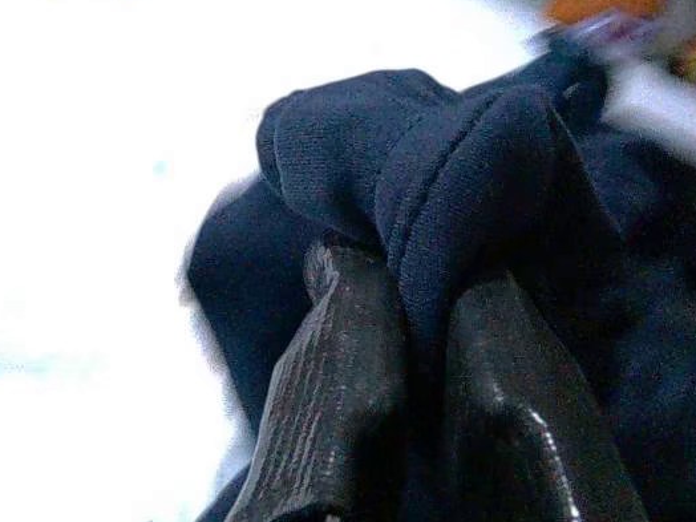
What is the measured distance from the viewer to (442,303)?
2.78 inches

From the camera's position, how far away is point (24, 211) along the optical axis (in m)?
0.264

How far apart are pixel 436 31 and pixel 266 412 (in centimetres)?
60.5

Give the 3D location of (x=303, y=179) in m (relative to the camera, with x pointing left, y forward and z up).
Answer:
(0.007, 0.088, 0.013)

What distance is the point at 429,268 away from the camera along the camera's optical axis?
2.75 inches

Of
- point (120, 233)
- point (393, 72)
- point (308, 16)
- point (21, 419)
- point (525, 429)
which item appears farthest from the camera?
point (308, 16)

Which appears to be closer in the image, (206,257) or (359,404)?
(359,404)

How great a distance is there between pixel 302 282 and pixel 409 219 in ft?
0.157

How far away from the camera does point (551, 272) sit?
101 mm

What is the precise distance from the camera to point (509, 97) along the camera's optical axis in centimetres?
7.4

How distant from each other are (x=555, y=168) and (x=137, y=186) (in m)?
0.259

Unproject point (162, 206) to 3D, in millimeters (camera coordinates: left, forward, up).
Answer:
(100, 291, 29)

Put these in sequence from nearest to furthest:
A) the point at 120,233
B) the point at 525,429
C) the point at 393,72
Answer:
the point at 525,429 < the point at 393,72 < the point at 120,233

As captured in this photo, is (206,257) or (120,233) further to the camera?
(120,233)

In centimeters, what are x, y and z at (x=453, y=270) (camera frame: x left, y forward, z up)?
(-1.4, 7.0, -0.1)

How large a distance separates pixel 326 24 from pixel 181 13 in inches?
5.57

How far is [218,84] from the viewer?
39.7 cm

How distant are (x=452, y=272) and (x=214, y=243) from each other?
64 millimetres

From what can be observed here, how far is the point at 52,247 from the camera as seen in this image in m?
0.254

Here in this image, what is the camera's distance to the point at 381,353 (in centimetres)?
6.4

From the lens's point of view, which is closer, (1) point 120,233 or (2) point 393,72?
(2) point 393,72

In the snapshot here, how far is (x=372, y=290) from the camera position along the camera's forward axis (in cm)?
7.3
